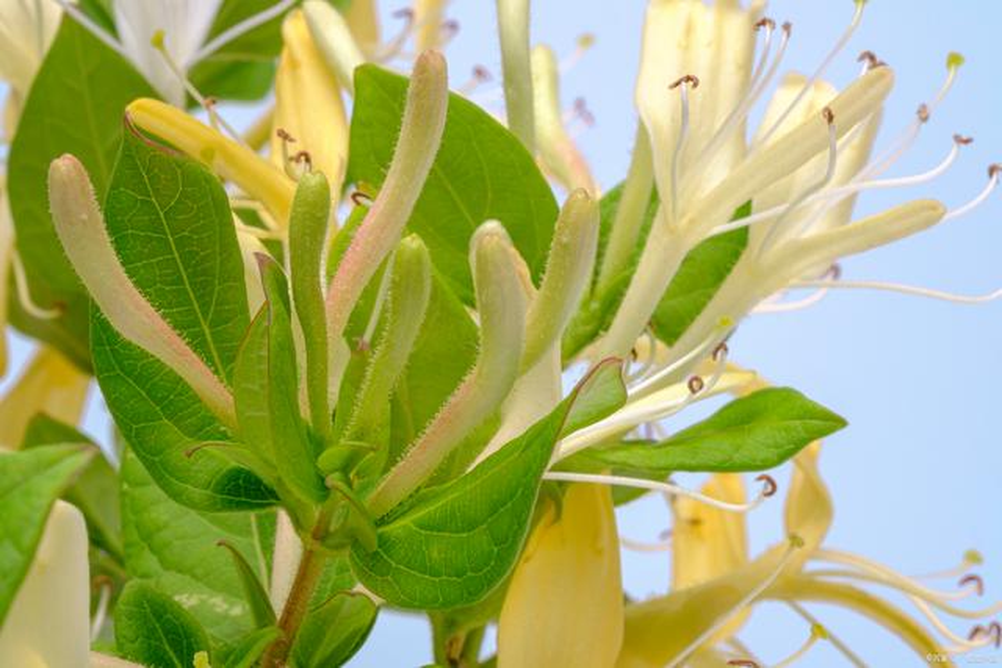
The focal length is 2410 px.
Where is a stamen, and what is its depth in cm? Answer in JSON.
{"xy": [661, 488], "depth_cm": 24.7}
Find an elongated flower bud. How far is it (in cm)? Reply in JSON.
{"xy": [393, 190], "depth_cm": 22.4}
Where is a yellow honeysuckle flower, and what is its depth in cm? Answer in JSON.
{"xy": [309, 107], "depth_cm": 28.4}
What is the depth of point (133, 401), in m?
0.231
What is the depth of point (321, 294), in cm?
21.9
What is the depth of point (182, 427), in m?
0.231
